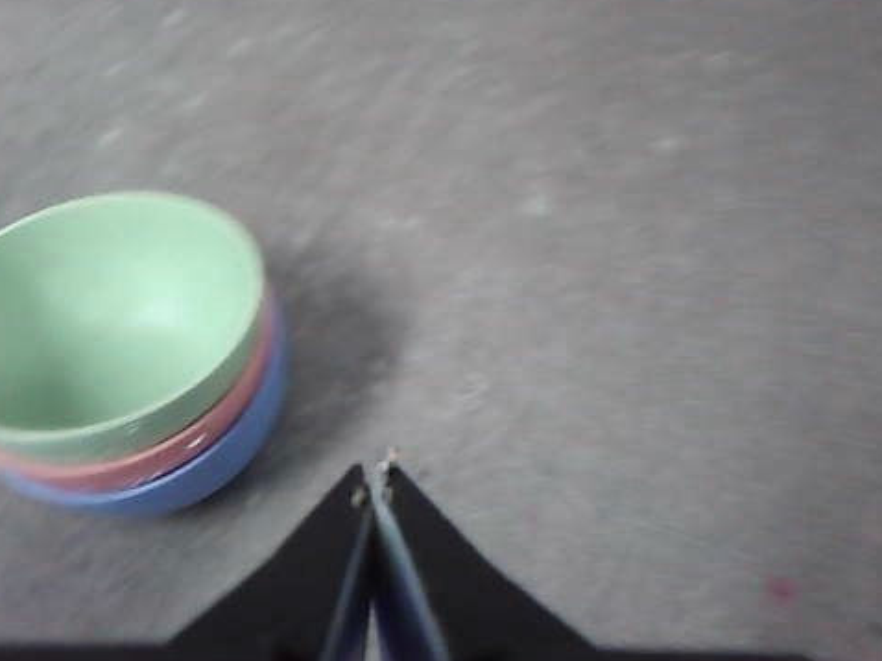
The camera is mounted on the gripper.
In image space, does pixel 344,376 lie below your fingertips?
No
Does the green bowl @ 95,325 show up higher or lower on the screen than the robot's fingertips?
Higher
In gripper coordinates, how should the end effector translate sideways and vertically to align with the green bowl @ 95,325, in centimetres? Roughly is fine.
Left: 15 cm; down: 9 cm
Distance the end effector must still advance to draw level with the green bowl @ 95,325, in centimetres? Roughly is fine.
~29 cm
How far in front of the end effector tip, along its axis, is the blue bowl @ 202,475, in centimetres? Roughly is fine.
~21 cm
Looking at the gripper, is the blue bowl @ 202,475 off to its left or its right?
Left
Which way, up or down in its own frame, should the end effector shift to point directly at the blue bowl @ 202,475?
Down
